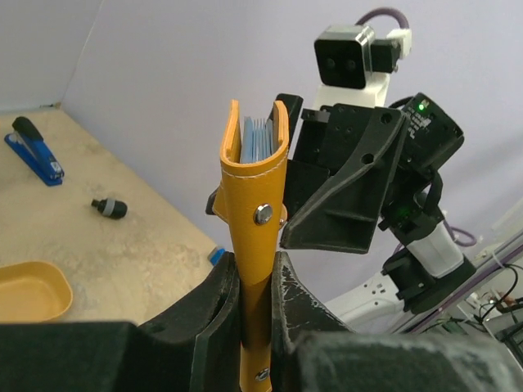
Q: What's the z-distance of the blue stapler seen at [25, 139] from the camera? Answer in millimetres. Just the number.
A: 690
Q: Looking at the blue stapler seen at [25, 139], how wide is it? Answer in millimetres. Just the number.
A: 55
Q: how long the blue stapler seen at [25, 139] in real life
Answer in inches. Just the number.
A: 5.7
